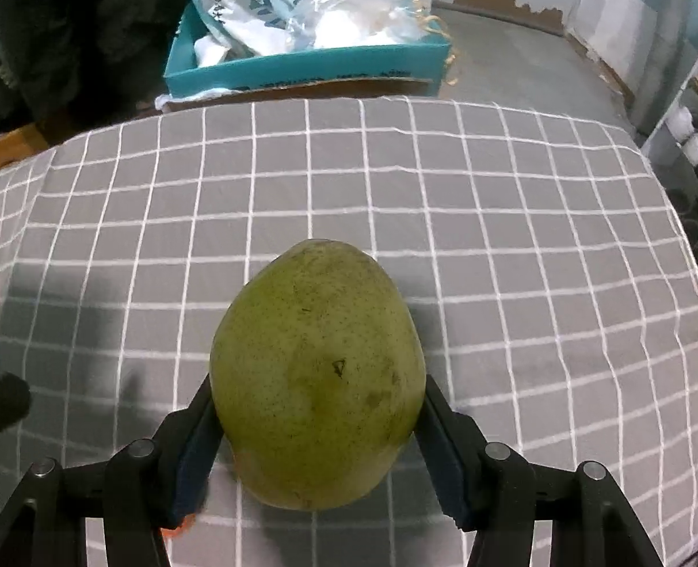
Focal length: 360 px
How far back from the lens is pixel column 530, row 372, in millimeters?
196

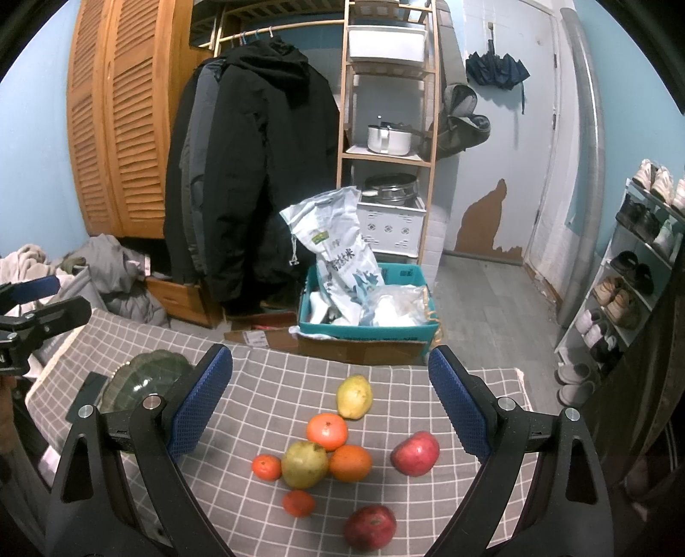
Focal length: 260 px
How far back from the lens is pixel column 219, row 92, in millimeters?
523

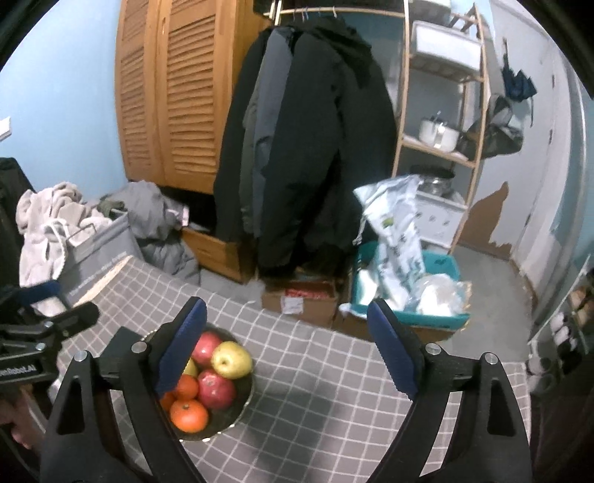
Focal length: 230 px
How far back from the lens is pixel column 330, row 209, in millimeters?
660

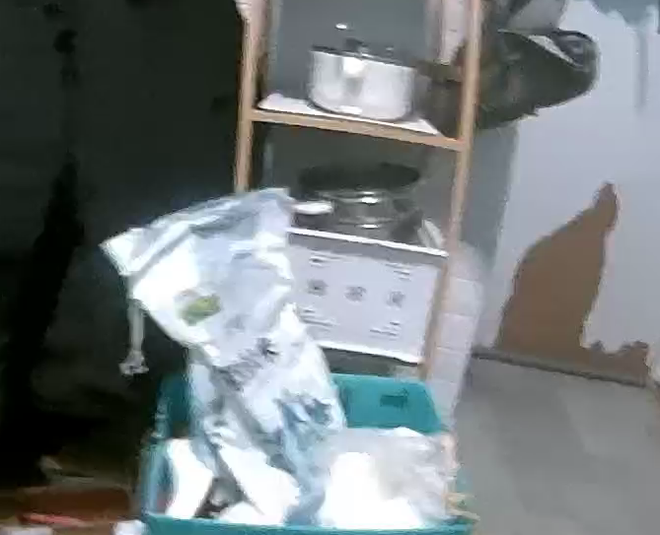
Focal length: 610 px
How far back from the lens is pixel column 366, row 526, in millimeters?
592

